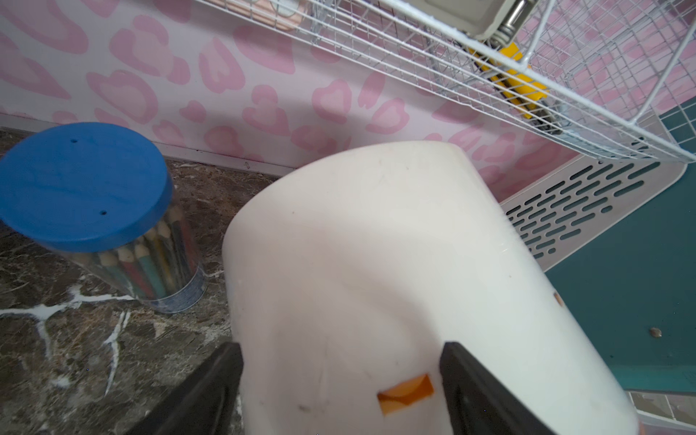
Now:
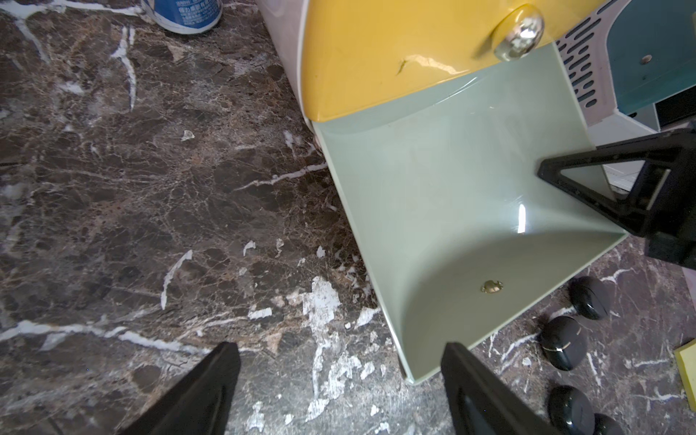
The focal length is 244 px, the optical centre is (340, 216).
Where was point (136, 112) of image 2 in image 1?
[108, 398]
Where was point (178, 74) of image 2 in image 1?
[155, 350]
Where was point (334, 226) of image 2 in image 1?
out of view
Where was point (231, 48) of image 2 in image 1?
[207, 315]
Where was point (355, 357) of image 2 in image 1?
out of view
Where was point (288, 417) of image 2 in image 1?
out of view
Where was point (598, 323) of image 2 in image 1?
out of view
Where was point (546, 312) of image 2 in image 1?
out of view
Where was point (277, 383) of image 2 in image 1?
out of view
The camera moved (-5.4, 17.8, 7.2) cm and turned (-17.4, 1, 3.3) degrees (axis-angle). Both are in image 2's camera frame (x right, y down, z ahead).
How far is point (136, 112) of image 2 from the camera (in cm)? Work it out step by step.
Same point in image 1: (108, 398)
Lens distortion: small, but non-square pixels can throw off triangulation
Depth: about 19.7 cm
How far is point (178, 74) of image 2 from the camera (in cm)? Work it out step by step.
Same point in image 1: (155, 350)
Lens distortion: small, but non-square pixels can throw off triangulation
Depth: about 21.3 cm
